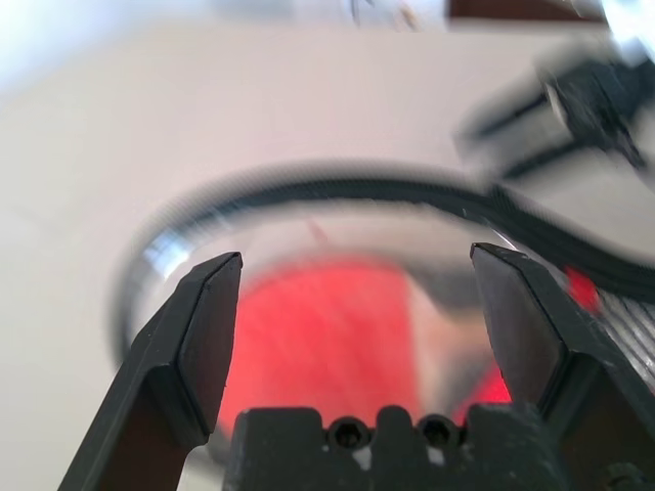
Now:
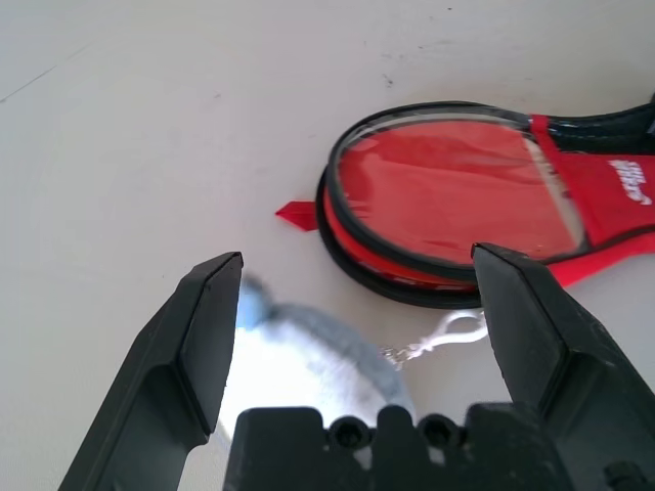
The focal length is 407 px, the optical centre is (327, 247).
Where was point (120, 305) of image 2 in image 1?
hidden
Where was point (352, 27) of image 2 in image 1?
[413, 123]
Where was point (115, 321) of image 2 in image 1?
hidden
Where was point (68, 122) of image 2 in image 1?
[153, 217]
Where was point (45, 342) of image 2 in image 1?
hidden
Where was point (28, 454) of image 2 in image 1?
out of view
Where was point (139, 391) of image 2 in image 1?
on the gripper
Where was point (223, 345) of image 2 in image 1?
on the gripper
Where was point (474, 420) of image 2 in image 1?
on the gripper
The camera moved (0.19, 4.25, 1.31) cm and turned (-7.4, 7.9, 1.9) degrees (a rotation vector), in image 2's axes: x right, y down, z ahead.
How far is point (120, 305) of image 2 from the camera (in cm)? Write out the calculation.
Same point in image 1: hidden, so can't triangulate
Depth ≈ 26.5 cm
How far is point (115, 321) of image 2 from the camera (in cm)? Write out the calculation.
Same point in image 1: hidden, so can't triangulate
Depth ≈ 25.8 cm
